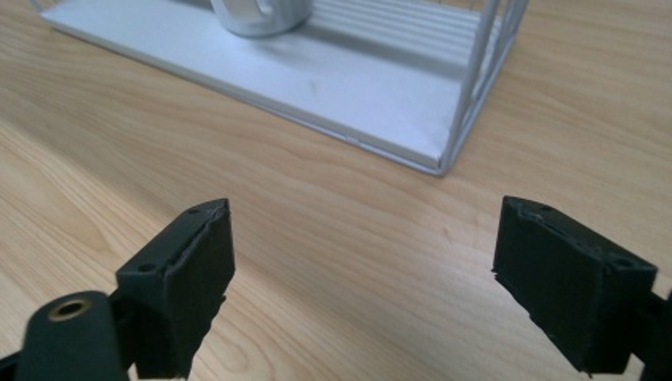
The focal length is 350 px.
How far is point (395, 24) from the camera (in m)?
0.267
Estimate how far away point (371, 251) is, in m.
0.180
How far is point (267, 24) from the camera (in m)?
0.268
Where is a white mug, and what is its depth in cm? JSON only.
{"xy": [252, 18], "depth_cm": 26.5}
